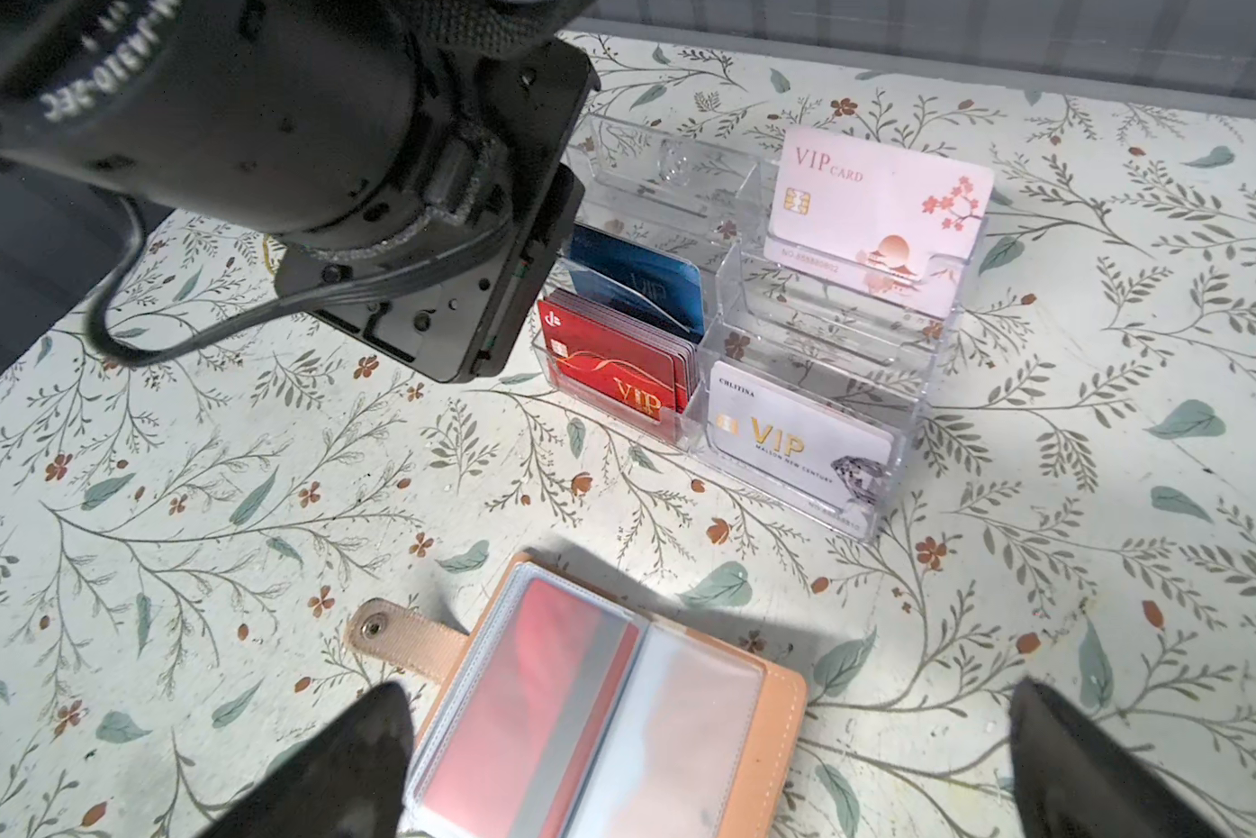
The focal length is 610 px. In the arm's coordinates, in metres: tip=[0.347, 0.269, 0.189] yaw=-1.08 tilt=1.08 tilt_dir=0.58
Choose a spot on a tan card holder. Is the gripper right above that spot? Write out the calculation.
Tan card holder: pixel (760, 742)
Where the gripper would land: (776, 772)
Error right in the image ≈ -0.005 m
Error up in the image ≈ 0.008 m
Image right, in the arm's axes = (cos(yaw), sin(yaw)) = (cos(-1.08), sin(-1.08)) = (0.471, -0.882)
Image up, in the arm's axes = (-sin(yaw), cos(yaw)) = (0.882, 0.471)
Move = error right × image right + error up × image up = -0.005 × (0.471, -0.882) + 0.008 × (0.882, 0.471) = (0.005, 0.008) m
New position = tip + move = (0.347, 0.269) + (0.005, 0.008) = (0.352, 0.277) m
Distance to move = √(0.005² + 0.008²) = 0.009 m
Lined up (within 0.02 m)? 0.009 < 0.02, so yes
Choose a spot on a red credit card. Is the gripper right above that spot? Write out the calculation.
Red credit card: pixel (535, 724)
Where the gripper would land: (776, 772)
Error right in the image ≈ -0.095 m
Error up in the image ≈ 0.018 m
Image right, in the arm's axes = (cos(yaw), sin(yaw)) = (cos(-1.08), sin(-1.08)) = (0.471, -0.882)
Image up, in the arm's axes = (-sin(yaw), cos(yaw)) = (0.882, 0.471)
Move = error right × image right + error up × image up = -0.095 × (0.471, -0.882) + 0.018 × (0.882, 0.471) = (-0.029, 0.092) m
New position = tip + move = (0.347, 0.269) + (-0.029, 0.092) = (0.318, 0.361) m
Distance to move = √((-0.029)² + 0.092²) = 0.096 m
Lined up (within 0.02 m)? 0.096 ≥ 0.02, so no
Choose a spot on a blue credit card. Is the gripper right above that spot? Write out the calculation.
Blue credit card: pixel (638, 283)
Where the gripper would land: (776, 772)
Error right in the image ≈ -0.049 m
Error up in the image ≈ 0.187 m
Image right, in the arm's axes = (cos(yaw), sin(yaw)) = (cos(-1.08), sin(-1.08)) = (0.471, -0.882)
Image up, in the arm's axes = (-sin(yaw), cos(yaw)) = (0.882, 0.471)
Move = error right × image right + error up × image up = -0.049 × (0.471, -0.882) + 0.187 × (0.882, 0.471) = (0.142, 0.131) m
New position = tip + move = (0.347, 0.269) + (0.142, 0.131) = (0.489, 0.400) m
Distance to move = √(0.142² + 0.131²) = 0.193 m
Lined up (within 0.02 m)? 0.193 ≥ 0.02, so no
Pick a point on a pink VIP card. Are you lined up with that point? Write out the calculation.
Pink VIP card: pixel (881, 220)
Where the gripper would land: (776, 772)
Error right in the image ≈ 0.062 m
Error up in the image ≈ 0.177 m
Image right, in the arm's axes = (cos(yaw), sin(yaw)) = (cos(-1.08), sin(-1.08)) = (0.471, -0.882)
Image up, in the arm's axes = (-sin(yaw), cos(yaw)) = (0.882, 0.471)
Move = error right × image right + error up × image up = 0.062 × (0.471, -0.882) + 0.177 × (0.882, 0.471) = (0.185, 0.029) m
New position = tip + move = (0.347, 0.269) + (0.185, 0.029) = (0.532, 0.298) m
Distance to move = √(0.185² + 0.029²) = 0.187 m
Lined up (within 0.02 m)? 0.187 ≥ 0.02, so no
